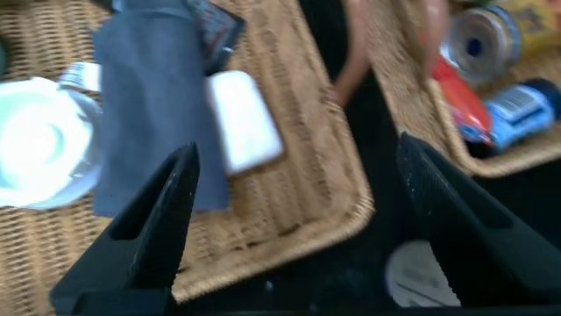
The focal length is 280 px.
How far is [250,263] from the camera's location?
18.6 centimetres

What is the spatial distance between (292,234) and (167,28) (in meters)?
0.20

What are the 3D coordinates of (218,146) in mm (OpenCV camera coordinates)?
(-43, -8, 219)

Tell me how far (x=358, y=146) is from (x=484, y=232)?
0.21m

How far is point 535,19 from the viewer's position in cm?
24.2

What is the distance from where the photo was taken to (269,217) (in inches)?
9.92

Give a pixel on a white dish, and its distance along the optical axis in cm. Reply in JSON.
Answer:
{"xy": [39, 141], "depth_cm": 22.4}

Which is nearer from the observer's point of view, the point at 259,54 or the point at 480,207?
the point at 480,207

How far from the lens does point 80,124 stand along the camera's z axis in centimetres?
21.2

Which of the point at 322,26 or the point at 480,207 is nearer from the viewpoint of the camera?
the point at 480,207

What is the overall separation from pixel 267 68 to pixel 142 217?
8.74 inches

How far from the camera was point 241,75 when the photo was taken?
247mm

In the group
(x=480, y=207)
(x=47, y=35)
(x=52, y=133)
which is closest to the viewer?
(x=480, y=207)

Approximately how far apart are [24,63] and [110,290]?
29.0 centimetres

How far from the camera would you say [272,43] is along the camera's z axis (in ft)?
0.92

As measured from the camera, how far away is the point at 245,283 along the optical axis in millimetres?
246

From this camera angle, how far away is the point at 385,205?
271 millimetres

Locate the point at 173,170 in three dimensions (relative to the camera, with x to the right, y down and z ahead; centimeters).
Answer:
(-3.6, 0.5, 10.2)
